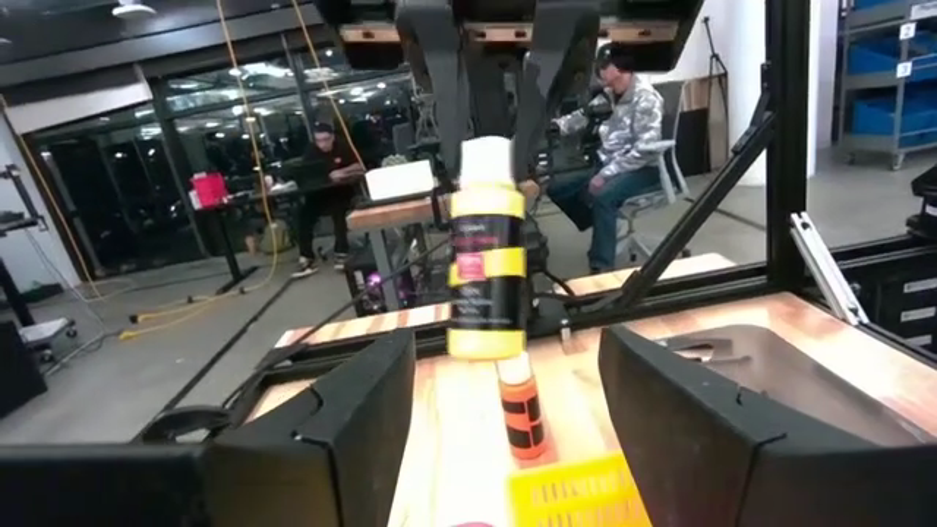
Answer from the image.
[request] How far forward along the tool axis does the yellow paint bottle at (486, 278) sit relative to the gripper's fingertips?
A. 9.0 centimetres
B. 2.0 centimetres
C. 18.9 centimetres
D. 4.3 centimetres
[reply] A. 9.0 centimetres
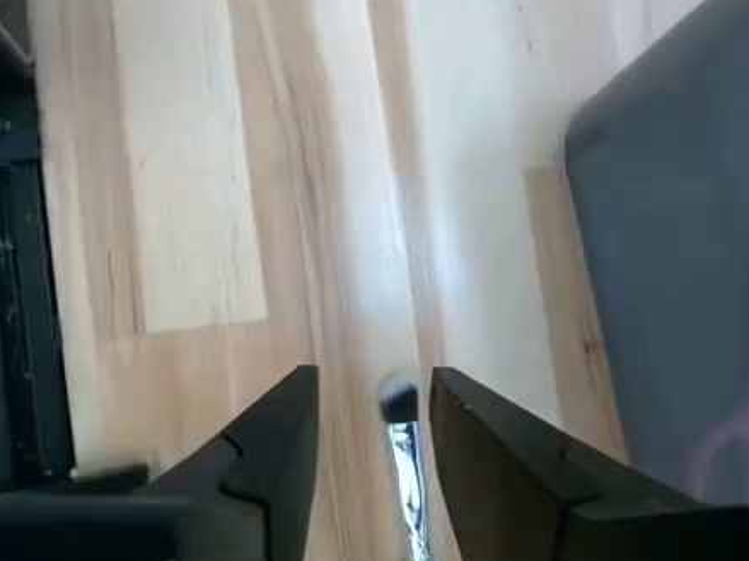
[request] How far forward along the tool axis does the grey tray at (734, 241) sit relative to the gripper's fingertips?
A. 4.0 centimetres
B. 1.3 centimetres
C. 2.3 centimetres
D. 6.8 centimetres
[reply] C. 2.3 centimetres
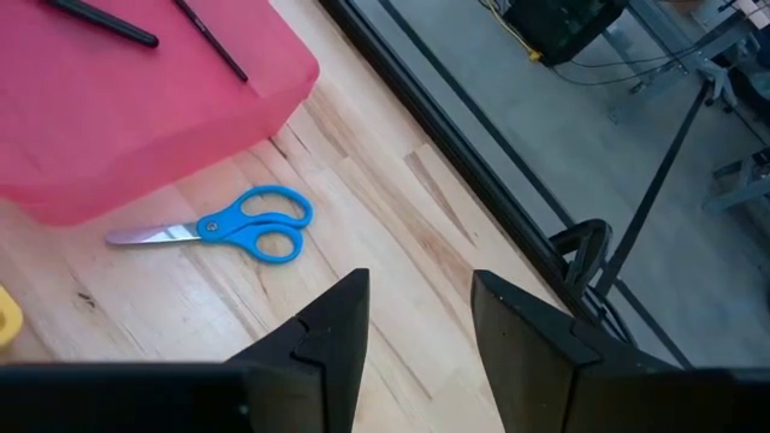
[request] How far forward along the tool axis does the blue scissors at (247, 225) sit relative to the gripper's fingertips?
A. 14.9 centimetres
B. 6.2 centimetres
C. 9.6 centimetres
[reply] A. 14.9 centimetres
